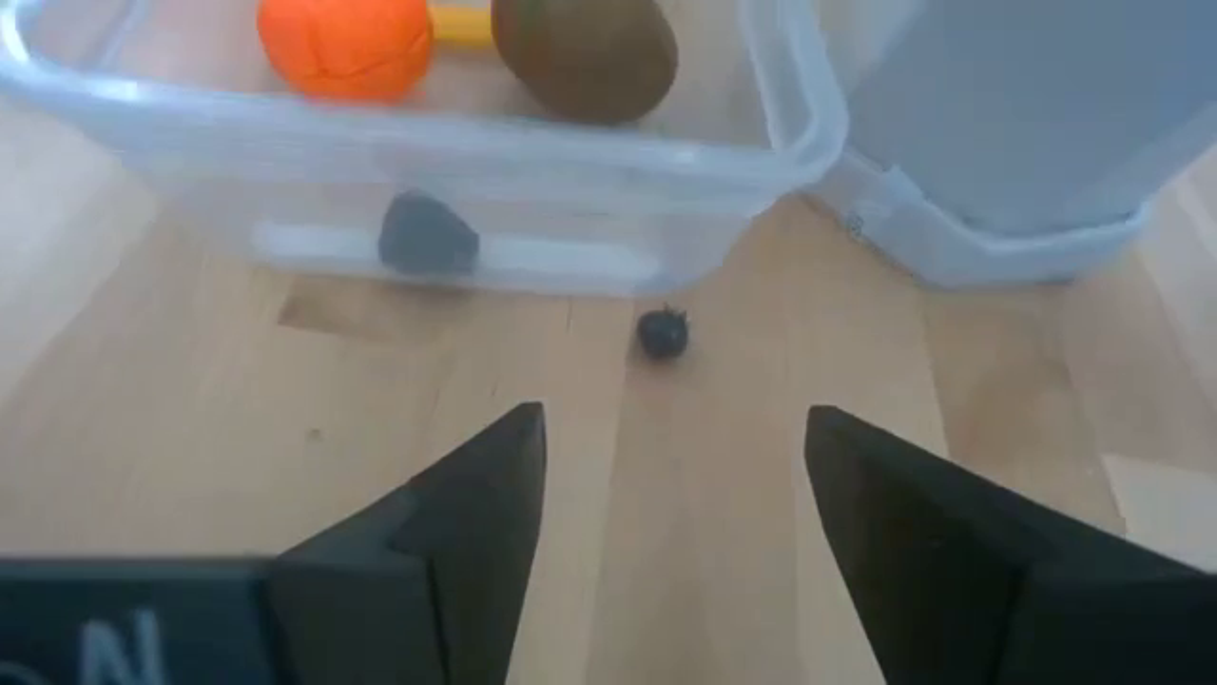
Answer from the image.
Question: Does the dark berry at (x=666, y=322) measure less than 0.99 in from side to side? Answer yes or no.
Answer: Yes

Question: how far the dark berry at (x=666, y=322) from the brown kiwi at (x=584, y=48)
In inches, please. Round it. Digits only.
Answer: 3

